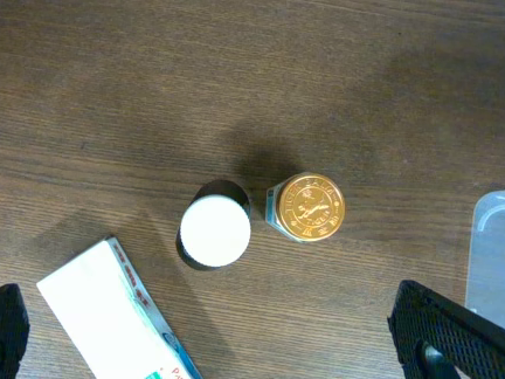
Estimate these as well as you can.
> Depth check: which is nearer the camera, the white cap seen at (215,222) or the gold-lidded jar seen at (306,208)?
The white cap.
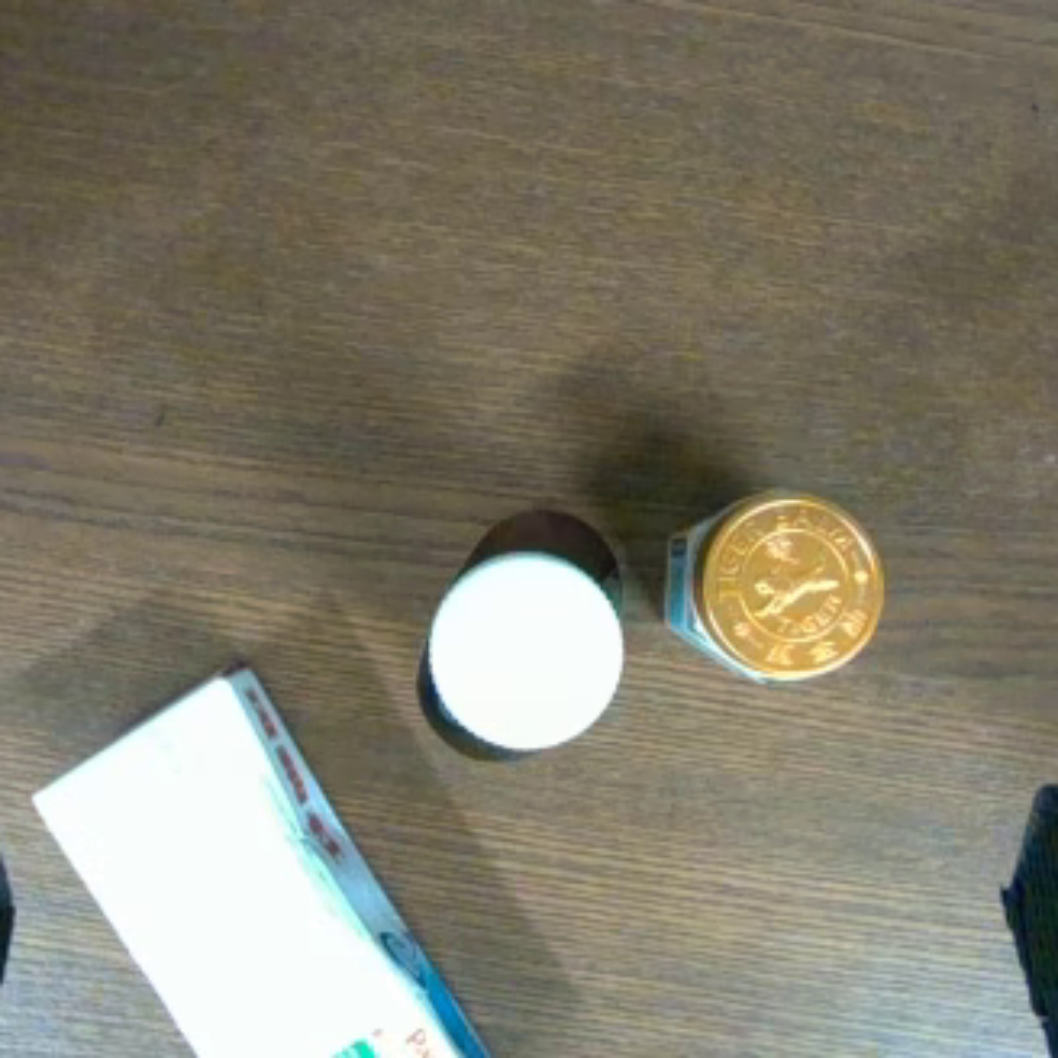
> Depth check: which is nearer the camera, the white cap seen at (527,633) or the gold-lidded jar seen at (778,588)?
The white cap.
